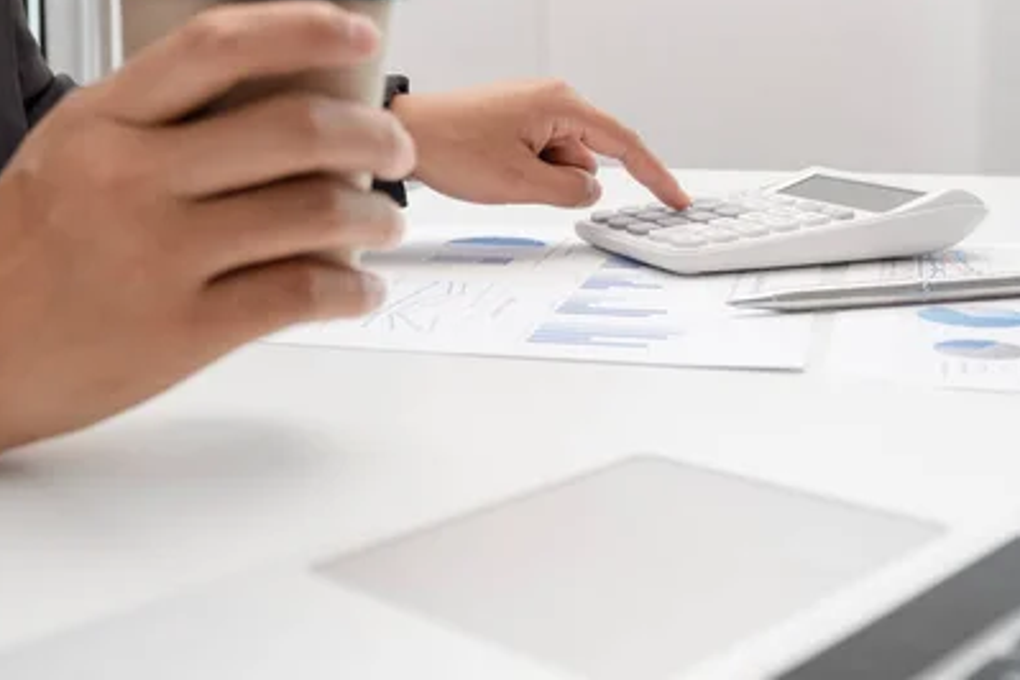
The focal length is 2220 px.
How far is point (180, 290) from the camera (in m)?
0.641
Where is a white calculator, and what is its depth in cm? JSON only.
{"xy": [788, 226], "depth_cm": 96.4}
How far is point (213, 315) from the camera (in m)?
0.645
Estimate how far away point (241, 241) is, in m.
0.631
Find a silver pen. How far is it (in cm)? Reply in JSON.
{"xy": [898, 292], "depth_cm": 86.7}
